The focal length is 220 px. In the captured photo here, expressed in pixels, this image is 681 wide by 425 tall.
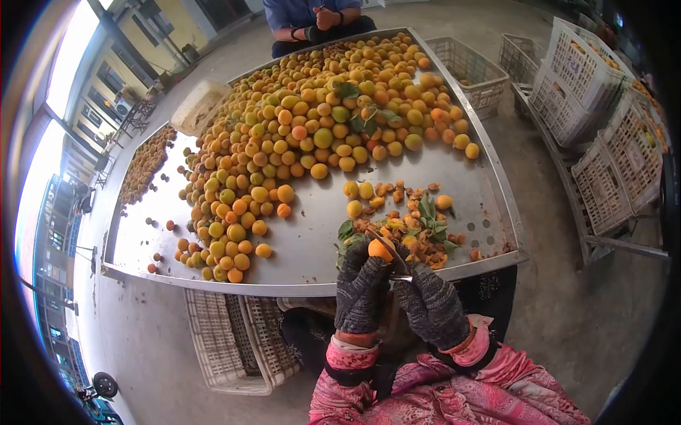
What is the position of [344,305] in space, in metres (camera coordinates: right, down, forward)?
(-0.001, 0.132, 0.257)

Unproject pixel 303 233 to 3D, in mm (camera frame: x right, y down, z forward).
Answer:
(-101, 75, 514)

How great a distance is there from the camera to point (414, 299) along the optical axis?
22.7 centimetres

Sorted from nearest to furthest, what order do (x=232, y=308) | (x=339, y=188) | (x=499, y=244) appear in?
(x=499, y=244) → (x=339, y=188) → (x=232, y=308)

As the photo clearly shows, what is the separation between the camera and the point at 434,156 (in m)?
0.531

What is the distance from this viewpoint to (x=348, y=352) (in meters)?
0.251

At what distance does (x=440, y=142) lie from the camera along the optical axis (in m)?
0.536

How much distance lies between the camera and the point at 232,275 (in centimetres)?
47.5

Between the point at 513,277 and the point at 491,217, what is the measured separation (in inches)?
6.09

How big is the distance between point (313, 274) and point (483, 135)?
522 mm

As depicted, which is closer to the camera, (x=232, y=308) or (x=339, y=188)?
(x=339, y=188)

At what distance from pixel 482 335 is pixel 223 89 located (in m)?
1.277

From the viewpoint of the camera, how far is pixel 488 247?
1.278ft

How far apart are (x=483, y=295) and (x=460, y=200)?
222 millimetres

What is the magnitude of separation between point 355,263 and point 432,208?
0.800 feet

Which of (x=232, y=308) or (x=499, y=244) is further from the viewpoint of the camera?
(x=232, y=308)

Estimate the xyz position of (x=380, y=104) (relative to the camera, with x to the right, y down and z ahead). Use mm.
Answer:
(89, -249, 512)

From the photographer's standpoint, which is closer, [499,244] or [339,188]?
[499,244]

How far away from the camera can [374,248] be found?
0.832ft

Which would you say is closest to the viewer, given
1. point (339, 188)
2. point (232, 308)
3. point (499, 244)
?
point (499, 244)

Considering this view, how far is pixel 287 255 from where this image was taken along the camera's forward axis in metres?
0.507

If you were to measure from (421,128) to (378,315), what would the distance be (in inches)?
17.70

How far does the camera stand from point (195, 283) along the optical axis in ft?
1.523
